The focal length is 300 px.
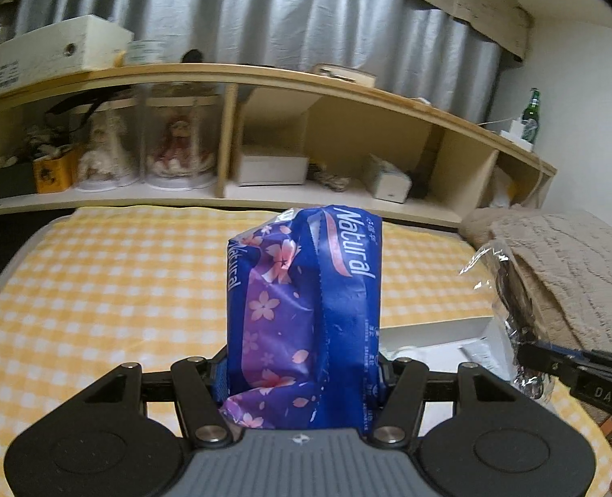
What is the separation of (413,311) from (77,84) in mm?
770

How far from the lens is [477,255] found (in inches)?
27.25

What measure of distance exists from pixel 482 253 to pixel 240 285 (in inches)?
28.93

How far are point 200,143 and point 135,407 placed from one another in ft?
2.084

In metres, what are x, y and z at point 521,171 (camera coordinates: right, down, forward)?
(0.787, -0.300, 0.872)

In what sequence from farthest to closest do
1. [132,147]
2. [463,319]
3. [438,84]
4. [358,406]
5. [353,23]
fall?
[438,84], [353,23], [132,147], [463,319], [358,406]

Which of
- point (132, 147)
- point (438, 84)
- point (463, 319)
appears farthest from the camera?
point (438, 84)

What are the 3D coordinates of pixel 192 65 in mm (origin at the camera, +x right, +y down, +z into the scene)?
(-205, -343, 454)

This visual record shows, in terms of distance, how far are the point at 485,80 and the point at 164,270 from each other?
1.196 metres

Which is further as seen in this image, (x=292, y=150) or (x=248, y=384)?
(x=292, y=150)

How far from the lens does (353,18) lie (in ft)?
2.307

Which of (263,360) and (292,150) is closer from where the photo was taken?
(263,360)

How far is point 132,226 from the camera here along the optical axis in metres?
0.508

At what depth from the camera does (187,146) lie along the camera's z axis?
1.993ft

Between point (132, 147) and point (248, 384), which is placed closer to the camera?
point (248, 384)

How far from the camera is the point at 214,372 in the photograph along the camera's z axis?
0.304 ft

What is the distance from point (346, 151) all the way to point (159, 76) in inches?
22.42

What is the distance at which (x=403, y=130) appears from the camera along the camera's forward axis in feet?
2.834

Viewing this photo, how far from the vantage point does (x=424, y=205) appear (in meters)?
0.830

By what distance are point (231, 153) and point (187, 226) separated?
9.47 inches

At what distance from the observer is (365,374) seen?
9.5 cm

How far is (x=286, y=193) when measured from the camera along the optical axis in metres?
0.699

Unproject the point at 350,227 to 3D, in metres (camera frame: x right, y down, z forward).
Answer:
(0.017, -0.008, 0.117)
